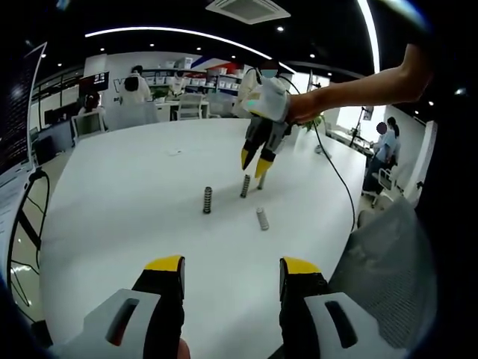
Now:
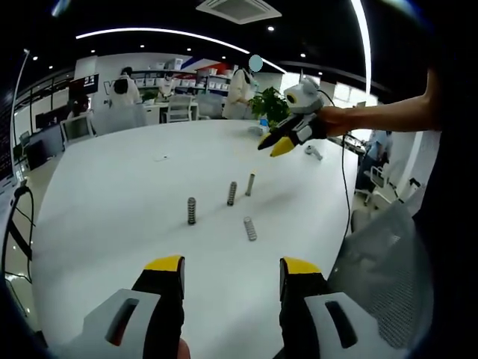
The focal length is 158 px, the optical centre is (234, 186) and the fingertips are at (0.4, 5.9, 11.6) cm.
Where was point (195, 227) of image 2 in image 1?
[210, 216]
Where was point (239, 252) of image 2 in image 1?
[247, 245]
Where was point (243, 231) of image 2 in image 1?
[255, 221]
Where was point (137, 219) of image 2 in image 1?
[152, 209]
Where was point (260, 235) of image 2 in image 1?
[272, 225]
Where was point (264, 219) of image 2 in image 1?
[275, 211]
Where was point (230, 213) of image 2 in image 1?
[243, 204]
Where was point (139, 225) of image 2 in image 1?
[153, 214]
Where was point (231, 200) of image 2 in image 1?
[244, 192]
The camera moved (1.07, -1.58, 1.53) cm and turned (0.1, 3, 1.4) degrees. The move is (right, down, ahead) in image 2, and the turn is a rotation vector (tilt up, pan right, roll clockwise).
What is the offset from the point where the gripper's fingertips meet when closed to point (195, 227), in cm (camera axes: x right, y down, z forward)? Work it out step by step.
Same point in image 1: (210, 216)
Lens distortion: small
Corrected for the turn = (210, 216) rotated by (-0.1, -3, -1.4) degrees = (202, 217)
Disparity in y = 217 - 227 = -10 px
Pixels from centre = 217 - 186 = 31 px
Depth = (focal length * move down - pixels from centre * move ahead) / disparity = (158 * (-1.58) - 31 * 1.53) / (-10) = (-249.64 - 47.43) / (-10) = -297.07 / (-10) = 29.7 cm
Right of the camera ≈ -7.8 cm
Down from the camera ≈ 8.2 cm
From the fingertips = (right, down, depth) - fingertips = (-7.8, 8.2, 29.7) - (0.4, 5.9, 11.6) = (-8.2, 2.3, 18.1) cm
Would the fingertips close on that exact spot? no
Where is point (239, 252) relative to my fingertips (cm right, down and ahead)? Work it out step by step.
Same point in image 1: (247, 245)
Lens distortion: too large to triangulate
Estimated depth ≈ 25.7 cm
Right of the camera ≈ 0.8 cm
Down from the camera ≈ 11.4 cm
From the fingertips = (right, down, depth) - fingertips = (0.8, 11.4, 25.7) - (0.4, 5.9, 11.6) = (0.4, 5.5, 14.1) cm
Would the fingertips close on that exact spot? no
